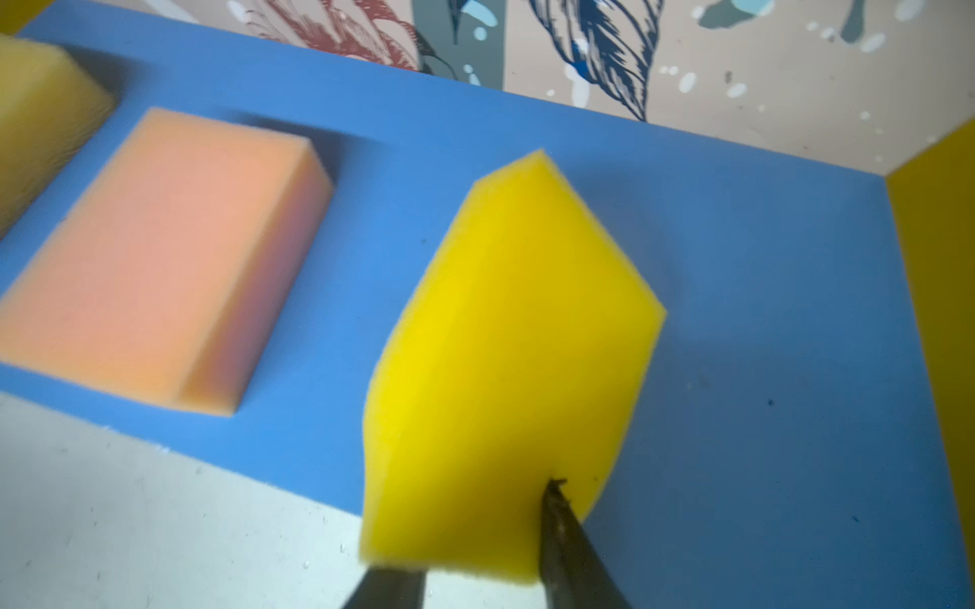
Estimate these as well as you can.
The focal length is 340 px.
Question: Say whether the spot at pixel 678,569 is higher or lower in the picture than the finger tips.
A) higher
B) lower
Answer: B

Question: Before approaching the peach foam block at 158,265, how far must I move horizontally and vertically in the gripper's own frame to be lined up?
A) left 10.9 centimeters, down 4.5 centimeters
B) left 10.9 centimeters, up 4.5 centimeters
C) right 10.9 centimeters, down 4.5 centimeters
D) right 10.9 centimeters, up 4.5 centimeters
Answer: B

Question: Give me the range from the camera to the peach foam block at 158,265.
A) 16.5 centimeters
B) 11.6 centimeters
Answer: B

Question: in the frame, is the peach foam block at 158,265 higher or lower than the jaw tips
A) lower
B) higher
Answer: B

